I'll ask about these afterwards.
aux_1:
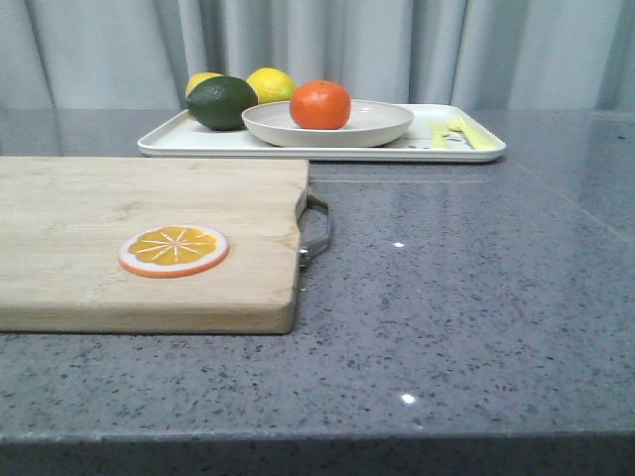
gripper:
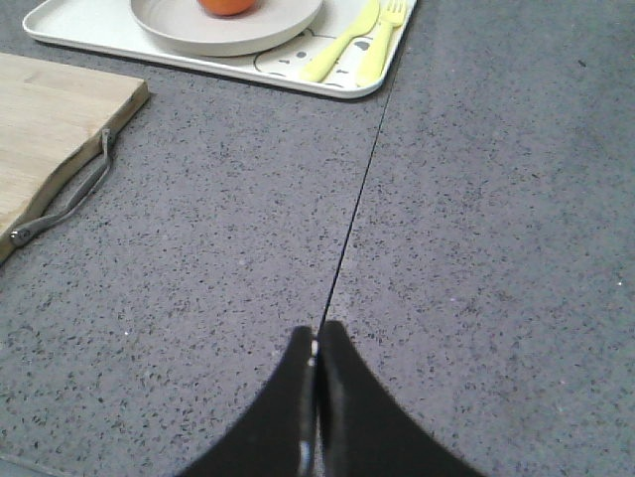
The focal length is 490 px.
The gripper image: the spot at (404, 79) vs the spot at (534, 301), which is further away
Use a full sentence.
Comparing the spot at (534, 301) and the spot at (404, 79), the more distant object is the spot at (404, 79).
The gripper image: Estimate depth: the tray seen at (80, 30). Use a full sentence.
The camera depth at the tray seen at (80, 30) is 50.9 centimeters.
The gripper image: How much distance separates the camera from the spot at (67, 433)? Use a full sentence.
The range from the camera to the spot at (67, 433) is 25.4 centimeters.
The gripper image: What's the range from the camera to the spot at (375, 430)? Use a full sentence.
The spot at (375, 430) sits 7.1 centimeters from the camera.
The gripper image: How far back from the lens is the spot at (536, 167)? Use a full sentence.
In camera coordinates, the spot at (536, 167) has a depth of 37.8 centimeters.
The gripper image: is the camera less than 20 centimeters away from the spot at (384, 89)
Nope
